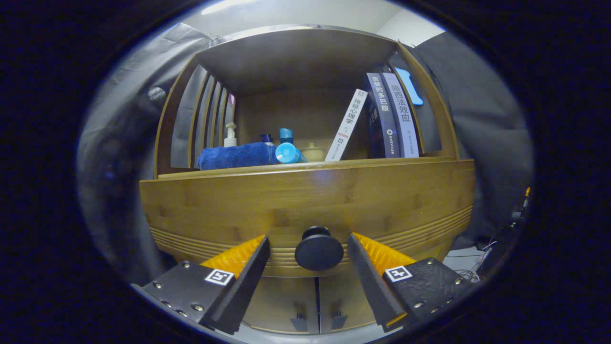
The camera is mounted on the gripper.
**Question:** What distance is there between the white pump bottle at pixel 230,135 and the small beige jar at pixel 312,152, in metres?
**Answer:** 0.276 metres

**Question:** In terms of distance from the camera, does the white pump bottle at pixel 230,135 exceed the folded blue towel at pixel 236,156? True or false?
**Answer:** true

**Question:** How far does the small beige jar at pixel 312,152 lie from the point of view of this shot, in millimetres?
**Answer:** 441 millimetres

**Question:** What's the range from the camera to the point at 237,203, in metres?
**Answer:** 0.162 metres

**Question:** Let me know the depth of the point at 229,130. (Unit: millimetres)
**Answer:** 445 millimetres

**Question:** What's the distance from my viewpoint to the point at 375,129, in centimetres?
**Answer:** 36.1 centimetres

